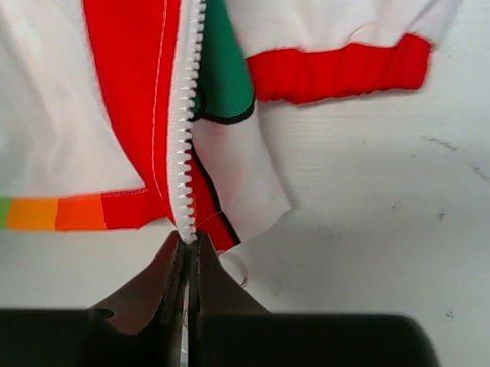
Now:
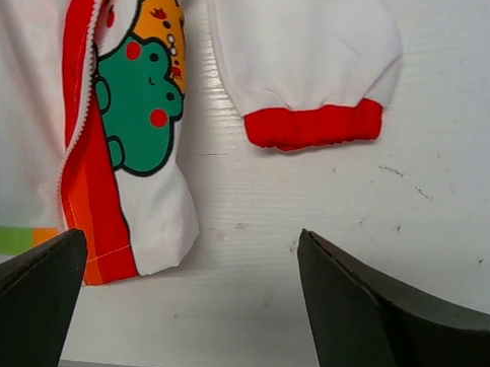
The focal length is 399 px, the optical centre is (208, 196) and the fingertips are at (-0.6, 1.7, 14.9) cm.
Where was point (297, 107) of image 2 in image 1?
[312, 47]
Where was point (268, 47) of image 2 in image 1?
out of view
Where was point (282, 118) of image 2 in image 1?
[291, 62]
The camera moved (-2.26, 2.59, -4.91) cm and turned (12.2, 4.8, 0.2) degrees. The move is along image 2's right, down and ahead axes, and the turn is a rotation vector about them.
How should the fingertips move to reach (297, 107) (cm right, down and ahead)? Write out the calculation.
Same point in image 1: (312, 47)
Lens distortion: small
With the camera's turn undone = (312, 47) rotated by (-12.2, -4.8, -0.2) degrees = (272, 139)
Parallax in y = 139 - 107 = 32 px
Pixels from centre = 139 - 196 = -57 px
Depth = (focal length × move down - pixels from centre × move ahead) / parallax = (399 × 2.59 - (-57) × (-4.91)) / 32 = (1033.41 - 279.87) / 32 = 753.54 / 32 = 23.5 cm
Right of the camera = (x - centre x) × depth / focal length = (297 - 208) × 23.5 / 399 = 5.2 cm
Down from the camera = (y - centre y) × depth / focal length = (107 - 196) × 23.5 / 399 = -5.2 cm
Offset = (right, down, depth) - fingertips = (5.2, -5.2, 23.5) - (-0.6, 1.7, 14.9) = (5.8, -6.9, 8.6) cm
Between the fingers? no
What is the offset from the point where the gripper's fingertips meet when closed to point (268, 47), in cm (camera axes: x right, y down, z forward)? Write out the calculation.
Same point in image 1: out of view, so can't triangulate
Depth ≈ 23.9 cm
Right of the camera = (x - centre x) × depth / focal length = (268 - 208) × 23.9 / 399 = 3.6 cm
Down from the camera = (y - centre y) × depth / focal length = (47 - 196) × 23.9 / 399 = -8.9 cm
Offset = (right, down, depth) - fingertips = (3.6, -8.9, 23.9) - (-0.6, 1.7, 14.9) = (4.2, -10.6, 9.0) cm
Between the fingers? no
